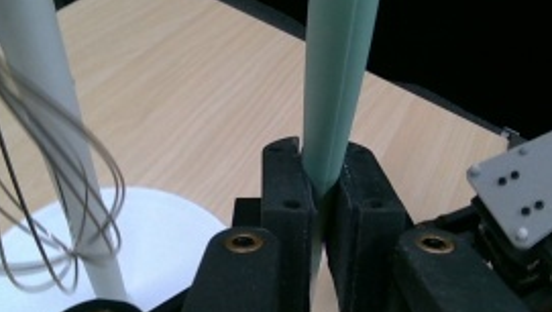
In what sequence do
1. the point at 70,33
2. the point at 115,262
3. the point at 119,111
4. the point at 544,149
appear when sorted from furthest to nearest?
the point at 70,33 > the point at 119,111 > the point at 115,262 > the point at 544,149

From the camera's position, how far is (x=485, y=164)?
0.240 meters

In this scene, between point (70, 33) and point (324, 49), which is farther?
point (70, 33)

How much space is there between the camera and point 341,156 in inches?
3.66

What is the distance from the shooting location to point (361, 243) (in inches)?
3.24

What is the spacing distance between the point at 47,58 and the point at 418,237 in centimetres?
13.3

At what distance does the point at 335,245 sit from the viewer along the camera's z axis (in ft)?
0.313

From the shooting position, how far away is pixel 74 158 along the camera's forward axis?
0.577ft

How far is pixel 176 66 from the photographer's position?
50.7cm

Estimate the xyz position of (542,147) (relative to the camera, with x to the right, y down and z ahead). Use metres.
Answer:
(0.141, -0.004, 0.229)

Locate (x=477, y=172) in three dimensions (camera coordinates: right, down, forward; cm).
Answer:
(11.0, 0.9, 23.9)

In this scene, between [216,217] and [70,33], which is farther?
[70,33]

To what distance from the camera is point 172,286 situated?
329 mm

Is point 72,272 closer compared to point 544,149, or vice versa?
point 544,149

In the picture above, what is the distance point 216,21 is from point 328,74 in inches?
20.80

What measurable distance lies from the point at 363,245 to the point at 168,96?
1.376 ft

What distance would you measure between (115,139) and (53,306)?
0.555 feet

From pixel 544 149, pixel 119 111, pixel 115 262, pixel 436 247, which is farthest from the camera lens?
pixel 119 111

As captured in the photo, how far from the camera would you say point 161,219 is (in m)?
0.364

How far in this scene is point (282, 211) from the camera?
0.270 ft

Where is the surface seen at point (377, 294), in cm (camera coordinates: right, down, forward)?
(2.0, 2.7, 8.5)

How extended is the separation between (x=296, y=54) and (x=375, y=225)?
1.631ft

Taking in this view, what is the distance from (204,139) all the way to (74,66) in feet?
0.557
